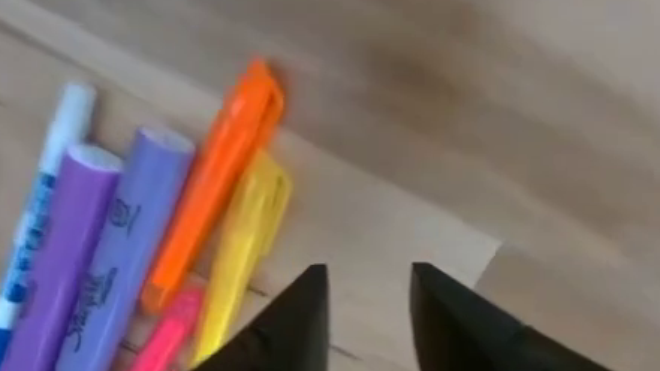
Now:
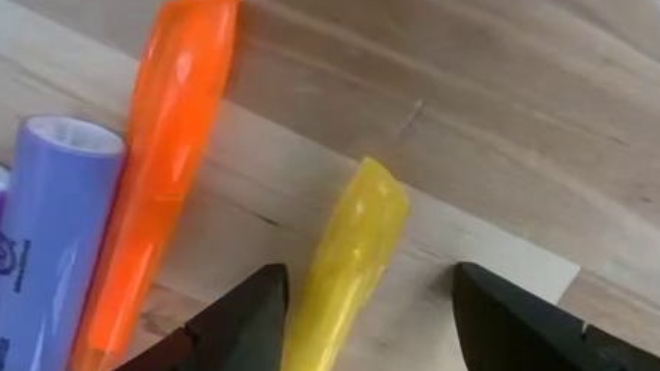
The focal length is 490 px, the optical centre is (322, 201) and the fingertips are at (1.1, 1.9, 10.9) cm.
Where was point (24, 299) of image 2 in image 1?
[128, 244]
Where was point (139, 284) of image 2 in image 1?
[193, 246]
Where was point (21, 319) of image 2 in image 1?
[124, 256]
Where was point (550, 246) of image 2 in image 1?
[480, 226]
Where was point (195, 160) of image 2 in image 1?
[240, 166]
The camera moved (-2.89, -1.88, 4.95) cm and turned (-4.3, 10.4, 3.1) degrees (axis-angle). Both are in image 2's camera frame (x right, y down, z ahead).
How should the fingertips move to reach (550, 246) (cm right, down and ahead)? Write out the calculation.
In image 1: (480, 226)
Lens distortion: small
With the camera's turn undone = (480, 226) rotated by (4.3, -10.4, -3.1) degrees = (386, 183)
Disparity in x = 386 - 550 = -164 px
Pixels from centre = 386 - 322 = 64 px
Depth = (focal length * move right - pixels from centre * move ahead) / disparity = (490 * (-2.89) - 64 * 4.95) / (-164) = (-1416.1 - 316.8) / (-164) = -1732.9 / (-164) = 10.6 cm
Right of the camera = (x - centre x) * depth / focal length = (550 - 322) * 10.6 / 490 = 4.9 cm
Down from the camera = (y - centre y) * depth / focal length = (246 - 201) * 10.6 / 490 = 1.0 cm
Offset = (right, down, depth) - fingertips = (4.9, 1.0, 10.6) - (1.1, 1.9, 10.9) = (3.8, -0.9, -0.3) cm
Would closing now pinch that exact spot? maybe
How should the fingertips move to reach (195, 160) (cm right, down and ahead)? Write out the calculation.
In image 1: (240, 166)
Lens distortion: small
With the camera's turn undone = (240, 166) rotated by (4.3, -10.4, -3.1) degrees = (141, 133)
Disparity in x = 141 - 195 = -54 px
Pixels from centre = 141 - 322 = -181 px
Depth = (focal length * move right - pixels from centre * move ahead) / disparity = (490 * (-2.89) - (-181) * 4.95) / (-54) = (-1416.1 - (-895.95)) / (-54) = -520.15 / (-54) = 9.6 cm
Right of the camera = (x - centre x) * depth / focal length = (195 - 322) * 9.6 / 490 = -2.5 cm
Down from the camera = (y - centre y) * depth / focal length = (160 - 201) * 9.6 / 490 = -0.8 cm
Offset = (right, down, depth) - fingertips = (-2.5, -0.8, 9.6) - (1.1, 1.9, 10.9) = (-3.6, -2.7, -1.3) cm
Would closing now pinch that exact spot? no
